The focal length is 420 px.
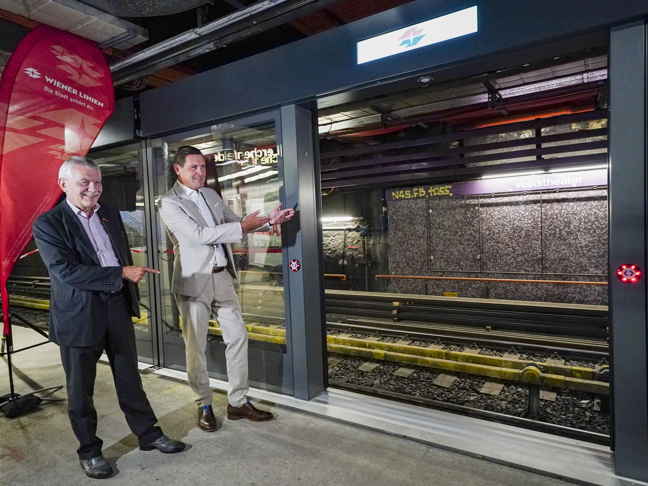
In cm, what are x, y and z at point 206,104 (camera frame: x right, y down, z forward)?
(-108, -127, 388)

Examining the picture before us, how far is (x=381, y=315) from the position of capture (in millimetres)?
8188

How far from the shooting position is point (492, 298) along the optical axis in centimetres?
912

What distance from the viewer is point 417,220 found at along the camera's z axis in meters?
10.2

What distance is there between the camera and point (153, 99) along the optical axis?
14.2 ft

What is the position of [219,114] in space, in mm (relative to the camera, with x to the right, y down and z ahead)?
(-934, -1150, 3799)

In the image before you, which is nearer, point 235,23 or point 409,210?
point 235,23

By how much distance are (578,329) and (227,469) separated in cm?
565

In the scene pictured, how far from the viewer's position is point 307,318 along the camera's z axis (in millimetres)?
3545

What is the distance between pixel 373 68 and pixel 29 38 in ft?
9.25

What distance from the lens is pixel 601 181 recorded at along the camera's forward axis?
752 centimetres

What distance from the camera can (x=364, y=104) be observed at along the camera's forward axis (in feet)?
15.5

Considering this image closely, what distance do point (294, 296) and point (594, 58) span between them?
4347mm

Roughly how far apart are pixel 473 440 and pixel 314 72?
9.27 feet

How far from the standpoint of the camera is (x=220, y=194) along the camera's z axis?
14.2ft

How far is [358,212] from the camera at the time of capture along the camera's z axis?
37.7 ft

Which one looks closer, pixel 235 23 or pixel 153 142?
pixel 235 23

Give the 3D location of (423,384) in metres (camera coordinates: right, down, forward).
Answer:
(1.18, 1.67, 5.01)

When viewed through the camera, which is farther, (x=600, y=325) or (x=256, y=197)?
(x=600, y=325)

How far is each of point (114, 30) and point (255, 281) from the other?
266 cm

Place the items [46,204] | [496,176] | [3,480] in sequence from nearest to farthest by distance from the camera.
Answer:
[3,480], [46,204], [496,176]

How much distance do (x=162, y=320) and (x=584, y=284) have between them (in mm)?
7681

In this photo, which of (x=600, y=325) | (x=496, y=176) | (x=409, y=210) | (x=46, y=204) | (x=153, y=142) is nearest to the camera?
(x=46, y=204)
